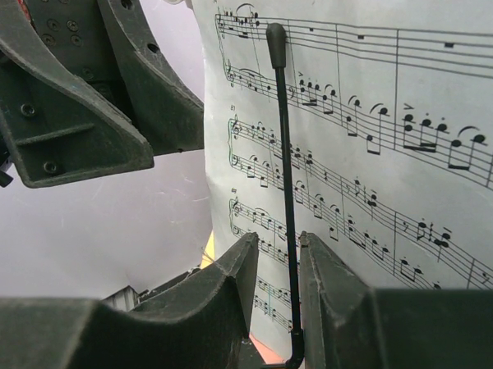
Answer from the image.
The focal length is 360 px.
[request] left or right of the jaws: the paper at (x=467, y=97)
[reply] right
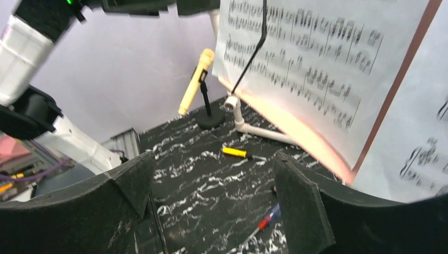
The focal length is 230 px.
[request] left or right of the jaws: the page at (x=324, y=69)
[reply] right
